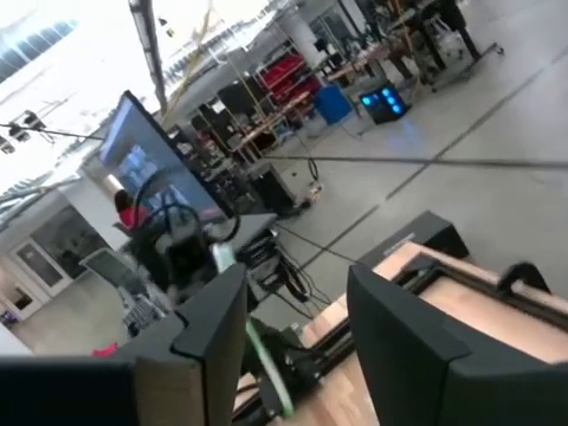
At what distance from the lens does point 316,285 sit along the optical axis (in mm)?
2796

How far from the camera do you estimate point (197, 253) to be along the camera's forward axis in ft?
1.401

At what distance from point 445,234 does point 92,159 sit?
4.201m

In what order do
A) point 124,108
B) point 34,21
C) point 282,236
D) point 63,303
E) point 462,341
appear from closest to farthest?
1. point 462,341
2. point 124,108
3. point 34,21
4. point 282,236
5. point 63,303

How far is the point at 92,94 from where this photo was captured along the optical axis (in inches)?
177.09

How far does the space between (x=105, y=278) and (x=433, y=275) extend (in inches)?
115.28

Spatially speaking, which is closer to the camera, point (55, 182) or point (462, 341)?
point (462, 341)

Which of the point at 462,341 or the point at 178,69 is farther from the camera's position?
the point at 178,69

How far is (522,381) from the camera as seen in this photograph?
0.045 m

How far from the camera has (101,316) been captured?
14.551 ft

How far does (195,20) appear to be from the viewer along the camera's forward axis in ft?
15.513

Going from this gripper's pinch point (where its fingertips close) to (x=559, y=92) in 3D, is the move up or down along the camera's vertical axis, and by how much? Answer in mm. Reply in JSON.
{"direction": "up", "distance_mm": 919}

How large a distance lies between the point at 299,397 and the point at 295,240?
115.74 inches

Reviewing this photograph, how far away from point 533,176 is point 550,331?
84.77 inches

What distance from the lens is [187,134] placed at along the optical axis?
4.795 metres

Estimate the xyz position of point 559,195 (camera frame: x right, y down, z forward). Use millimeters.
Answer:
(1437, -90, 2090)

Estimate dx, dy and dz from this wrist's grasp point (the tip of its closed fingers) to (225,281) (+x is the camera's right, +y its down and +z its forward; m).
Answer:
(-0.018, -0.003, -0.018)

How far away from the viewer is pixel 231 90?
510.3cm

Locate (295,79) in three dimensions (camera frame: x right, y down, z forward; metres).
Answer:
(0.145, -1.827, 5.296)

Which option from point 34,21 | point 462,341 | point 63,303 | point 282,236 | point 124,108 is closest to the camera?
point 462,341

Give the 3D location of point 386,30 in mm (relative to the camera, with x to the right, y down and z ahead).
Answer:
(1231, -2216, 4727)

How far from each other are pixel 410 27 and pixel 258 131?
2.232m

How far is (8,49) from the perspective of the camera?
3002 millimetres

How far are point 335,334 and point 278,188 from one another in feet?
11.713

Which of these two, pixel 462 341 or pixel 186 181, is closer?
pixel 462 341

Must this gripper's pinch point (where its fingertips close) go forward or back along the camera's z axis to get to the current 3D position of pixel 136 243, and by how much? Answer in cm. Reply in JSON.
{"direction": "forward", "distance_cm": 34.3}

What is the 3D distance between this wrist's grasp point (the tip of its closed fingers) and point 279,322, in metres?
2.655
